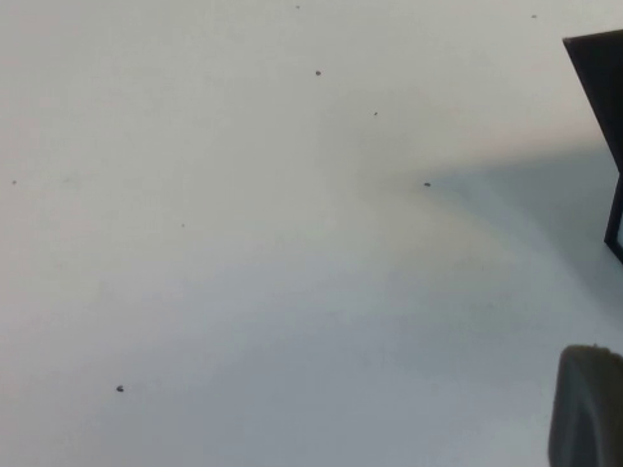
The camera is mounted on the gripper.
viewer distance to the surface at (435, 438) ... 28 centimetres.
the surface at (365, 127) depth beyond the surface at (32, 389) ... 11 centimetres.
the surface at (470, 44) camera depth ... 49 centimetres.
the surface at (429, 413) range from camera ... 29 centimetres.
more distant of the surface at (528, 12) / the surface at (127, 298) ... The surface at (528, 12).
